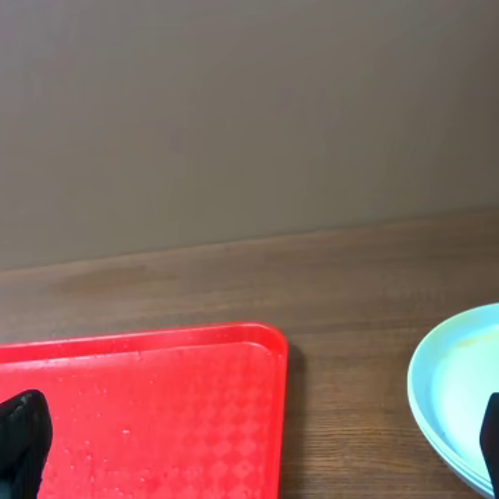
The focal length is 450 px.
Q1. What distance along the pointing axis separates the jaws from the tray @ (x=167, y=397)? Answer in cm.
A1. 21.6

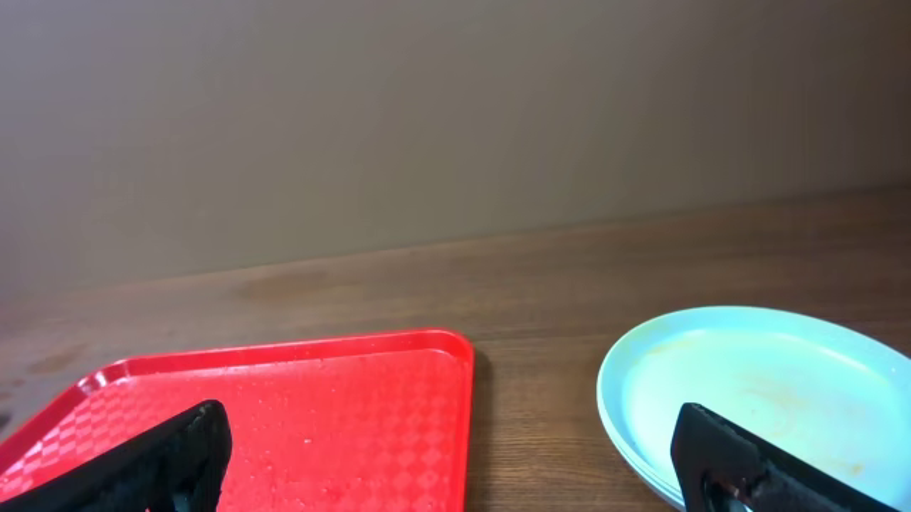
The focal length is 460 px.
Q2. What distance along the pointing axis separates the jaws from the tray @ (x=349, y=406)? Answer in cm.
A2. 21.6

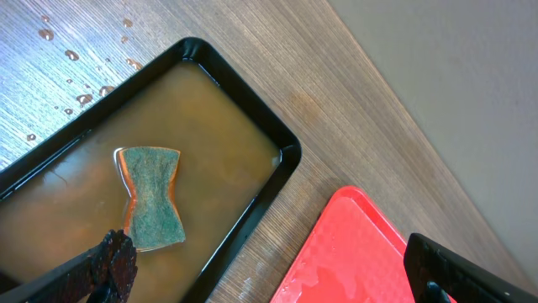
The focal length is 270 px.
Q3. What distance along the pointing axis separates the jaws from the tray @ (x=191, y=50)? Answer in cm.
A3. 24.9

